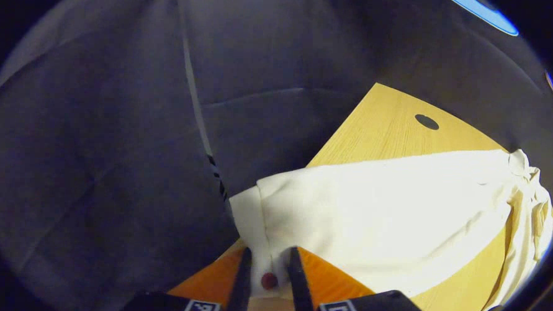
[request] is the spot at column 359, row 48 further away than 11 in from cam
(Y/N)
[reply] Y
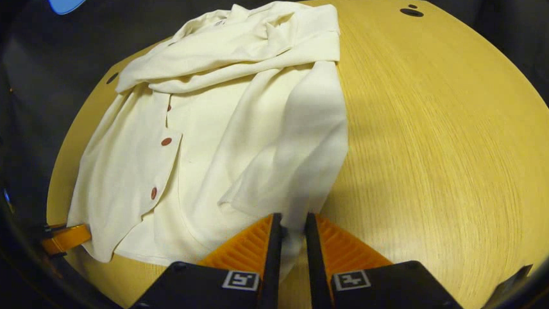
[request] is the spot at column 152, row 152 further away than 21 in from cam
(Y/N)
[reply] N
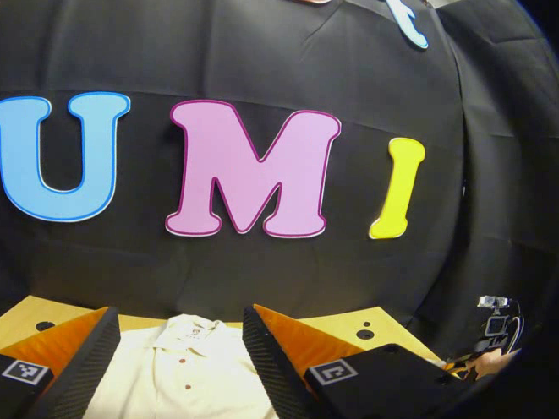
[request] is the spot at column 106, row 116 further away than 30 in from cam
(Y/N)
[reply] N
